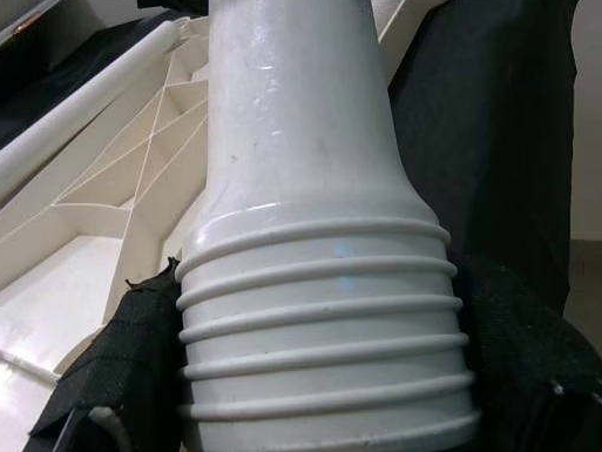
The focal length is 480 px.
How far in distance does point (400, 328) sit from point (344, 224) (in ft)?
0.053

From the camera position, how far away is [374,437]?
0.061 m

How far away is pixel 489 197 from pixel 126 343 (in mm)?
194

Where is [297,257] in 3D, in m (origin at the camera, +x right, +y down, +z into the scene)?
(-0.001, 0.005, 0.068)

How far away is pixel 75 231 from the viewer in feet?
1.015

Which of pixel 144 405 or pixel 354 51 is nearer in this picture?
pixel 144 405

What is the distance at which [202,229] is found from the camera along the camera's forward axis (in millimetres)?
78

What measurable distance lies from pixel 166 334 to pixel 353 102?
51 millimetres

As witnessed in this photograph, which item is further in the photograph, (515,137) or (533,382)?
(515,137)

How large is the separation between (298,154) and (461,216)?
0.497 feet

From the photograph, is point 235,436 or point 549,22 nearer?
point 235,436

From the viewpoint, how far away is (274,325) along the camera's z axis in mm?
66

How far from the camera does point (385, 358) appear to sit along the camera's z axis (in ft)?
0.210

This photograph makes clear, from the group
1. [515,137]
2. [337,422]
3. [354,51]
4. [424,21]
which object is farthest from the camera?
[424,21]

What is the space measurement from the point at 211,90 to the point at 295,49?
0.066 feet

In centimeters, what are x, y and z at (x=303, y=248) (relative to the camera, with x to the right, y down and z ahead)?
(0.0, 0.3, 6.9)

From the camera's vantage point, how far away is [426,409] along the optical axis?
6.5 cm

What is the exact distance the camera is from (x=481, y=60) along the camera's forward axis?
27.8 cm

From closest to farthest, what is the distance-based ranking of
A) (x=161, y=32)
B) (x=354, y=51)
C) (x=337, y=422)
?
(x=337, y=422) < (x=354, y=51) < (x=161, y=32)

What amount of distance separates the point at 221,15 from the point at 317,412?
0.079m

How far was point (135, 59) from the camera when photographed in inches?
17.15

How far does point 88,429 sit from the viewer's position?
0.196ft

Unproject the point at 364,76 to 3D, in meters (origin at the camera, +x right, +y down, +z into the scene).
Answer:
(0.012, -0.028, 0.090)
